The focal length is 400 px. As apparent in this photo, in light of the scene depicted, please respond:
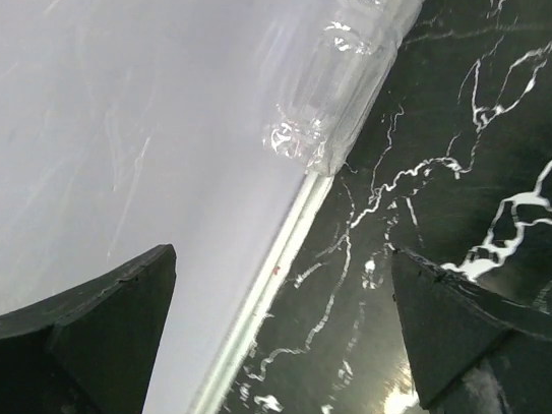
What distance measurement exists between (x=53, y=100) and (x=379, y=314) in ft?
0.704

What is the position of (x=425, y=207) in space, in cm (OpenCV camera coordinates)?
(9.1, 0.0, 23.9)

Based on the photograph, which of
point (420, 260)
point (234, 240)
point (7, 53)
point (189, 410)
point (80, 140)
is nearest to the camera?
point (420, 260)

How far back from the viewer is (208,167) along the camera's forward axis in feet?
0.842

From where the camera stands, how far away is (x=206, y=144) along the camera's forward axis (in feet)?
0.810

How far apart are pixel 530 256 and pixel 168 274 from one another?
0.602 ft

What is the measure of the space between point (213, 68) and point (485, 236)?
17.9cm

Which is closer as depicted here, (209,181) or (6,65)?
(6,65)

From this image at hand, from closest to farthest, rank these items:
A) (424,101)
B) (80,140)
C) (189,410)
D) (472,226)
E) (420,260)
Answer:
(420,260), (80,140), (472,226), (424,101), (189,410)

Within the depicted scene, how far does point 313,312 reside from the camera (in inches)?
11.04

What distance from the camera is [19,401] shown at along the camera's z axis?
0.066 m

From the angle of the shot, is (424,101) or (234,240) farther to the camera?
(234,240)

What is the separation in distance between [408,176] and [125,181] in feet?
0.551

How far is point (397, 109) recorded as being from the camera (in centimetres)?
25.3

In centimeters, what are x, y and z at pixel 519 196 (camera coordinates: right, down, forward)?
(13.2, -0.6, 20.9)

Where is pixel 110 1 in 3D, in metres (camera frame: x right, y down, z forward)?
(-0.071, -0.088, 0.169)

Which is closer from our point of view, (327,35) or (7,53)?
(7,53)

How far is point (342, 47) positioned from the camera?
0.752 ft

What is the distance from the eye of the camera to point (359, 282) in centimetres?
26.1

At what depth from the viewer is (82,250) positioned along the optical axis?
0.728 ft

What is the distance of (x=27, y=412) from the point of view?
69mm

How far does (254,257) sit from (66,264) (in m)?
0.135

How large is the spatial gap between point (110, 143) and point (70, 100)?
0.098 ft
